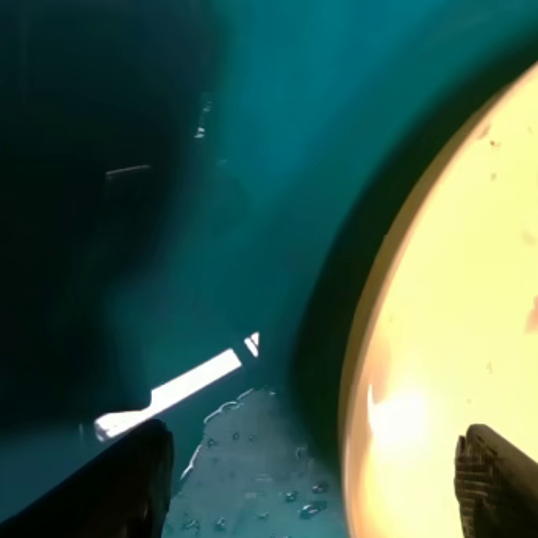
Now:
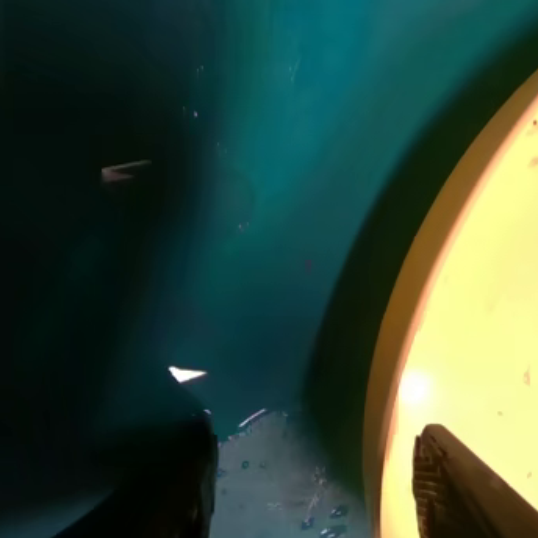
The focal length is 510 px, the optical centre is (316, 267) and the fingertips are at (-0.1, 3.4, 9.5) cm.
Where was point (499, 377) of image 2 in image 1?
[464, 367]
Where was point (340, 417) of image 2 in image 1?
[318, 398]
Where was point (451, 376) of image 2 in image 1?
[418, 363]
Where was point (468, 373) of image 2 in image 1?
[430, 360]
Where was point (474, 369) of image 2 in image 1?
[436, 358]
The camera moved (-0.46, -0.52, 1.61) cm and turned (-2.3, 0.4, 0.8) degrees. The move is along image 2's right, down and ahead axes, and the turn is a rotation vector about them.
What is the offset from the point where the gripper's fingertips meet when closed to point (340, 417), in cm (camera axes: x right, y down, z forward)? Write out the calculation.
Same point in image 1: (318, 398)
Lens distortion: small
Corrected for the turn = (318, 398) rotated by (2.3, -0.4, -0.8) degrees = (316, 376)
Shift in y = 376 - 417 = -41 px
Pixels from centre = 376 - 267 = 109 px
Depth = (focal length * move down - pixels from centre * move ahead) / shift = (510 * (-0.52) - 109 * 1.61) / (-41) = (-265.2 - 175.49) / (-41) = -440.69 / (-41) = 10.7 cm
Right of the camera = (x - centre x) * depth / focal length = (340 - 316) * 10.7 / 510 = 0.5 cm
Down from the camera = (y - centre y) * depth / focal length = (417 - 267) * 10.7 / 510 = 3.1 cm
From the fingertips = (right, down, depth) - fingertips = (0.5, 3.1, 10.7) - (-0.1, 3.4, 9.5) = (0.6, -0.3, 1.2) cm
Would closing now pinch that exact spot? maybe
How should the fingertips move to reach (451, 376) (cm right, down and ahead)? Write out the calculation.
Same point in image 1: (418, 363)
Lens distortion: small
Corrected for the turn = (418, 363) rotated by (2.3, -0.4, -0.8) degrees = (415, 340)
Shift in x = 415 - 451 = -36 px
Pixels from centre = 415 - 316 = 99 px
Depth = (focal length * move right - pixels from centre * move ahead) / shift = (510 * (-0.46) - 99 * 1.61) / (-36) = (-234.6 - 159.39) / (-36) = -393.99 / (-36) = 10.9 cm
Right of the camera = (x - centre x) * depth / focal length = (451 - 316) * 10.9 / 510 = 2.9 cm
Down from the camera = (y - centre y) * depth / focal length = (376 - 267) * 10.9 / 510 = 2.3 cm
From the fingertips = (right, down, depth) - fingertips = (2.9, 2.3, 10.9) - (-0.1, 3.4, 9.5) = (3.0, -1.1, 1.4) cm
Would closing now pinch that exact spot? no
